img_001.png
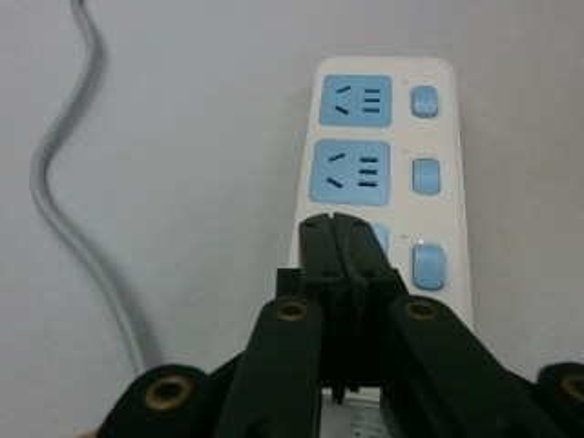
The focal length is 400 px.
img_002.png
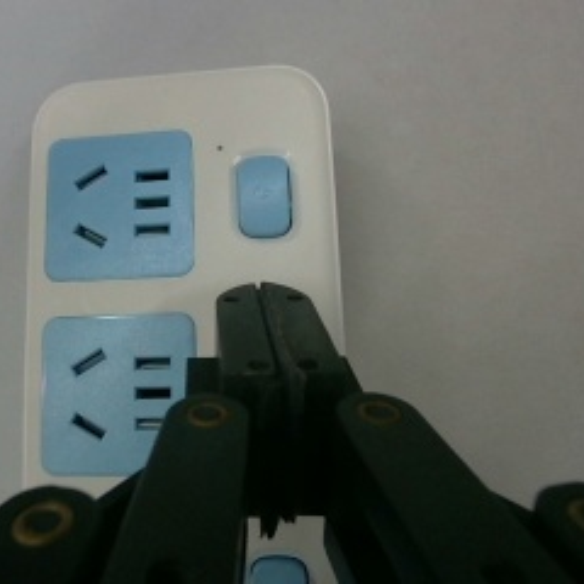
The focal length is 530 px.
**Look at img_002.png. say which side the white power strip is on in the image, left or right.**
left

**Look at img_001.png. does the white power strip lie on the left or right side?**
right

